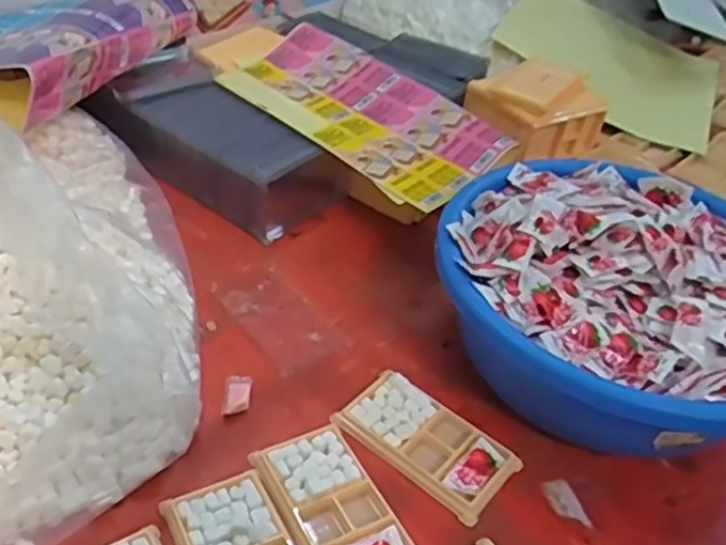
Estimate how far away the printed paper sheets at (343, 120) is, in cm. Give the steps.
Edges: (202, 49), (447, 202)
Actual size: about 33.9 cm
Apparent size = sqrt((447 - 202)^2 + (202 - 49)^2) = 289 px
Focal length: about 710 px
Depth = focal length * actual size / apparent size = 710 * 33.9 / 289 = 83.3 cm
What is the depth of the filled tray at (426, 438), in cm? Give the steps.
Edges: (363, 390), (496, 493)
Actual size: about 13.9 cm
Apparent size = sqrt((496 - 363)^2 + (493 - 390)^2) = 168 px
Depth = focal length * actual size / apparent size = 710 * 13.9 / 168 = 58.7 cm
